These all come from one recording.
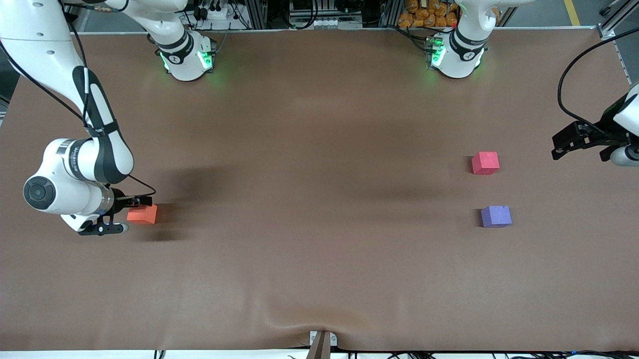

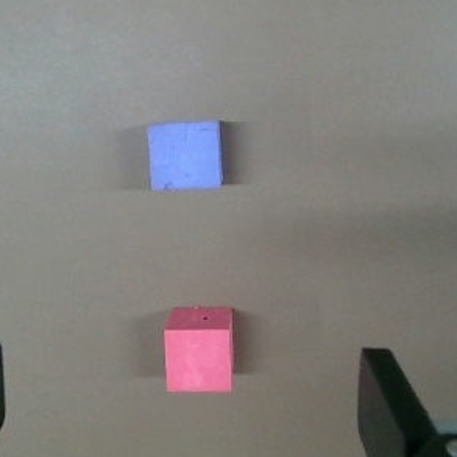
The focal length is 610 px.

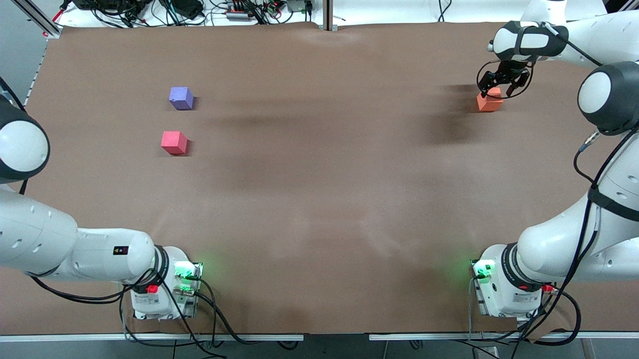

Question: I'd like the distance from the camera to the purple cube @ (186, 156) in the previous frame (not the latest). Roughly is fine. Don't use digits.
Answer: Five hundred thirty millimetres.

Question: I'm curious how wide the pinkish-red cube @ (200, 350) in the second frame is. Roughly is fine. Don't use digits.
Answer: Sixty-four millimetres.

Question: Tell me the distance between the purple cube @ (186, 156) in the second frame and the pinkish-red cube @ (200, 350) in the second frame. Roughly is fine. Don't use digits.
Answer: One hundred seventy-six millimetres.

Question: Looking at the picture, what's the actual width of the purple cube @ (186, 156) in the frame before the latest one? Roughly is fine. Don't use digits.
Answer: Sixty-six millimetres.

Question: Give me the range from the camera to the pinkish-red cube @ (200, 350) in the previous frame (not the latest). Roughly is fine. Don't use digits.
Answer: Five hundred forty-seven millimetres.

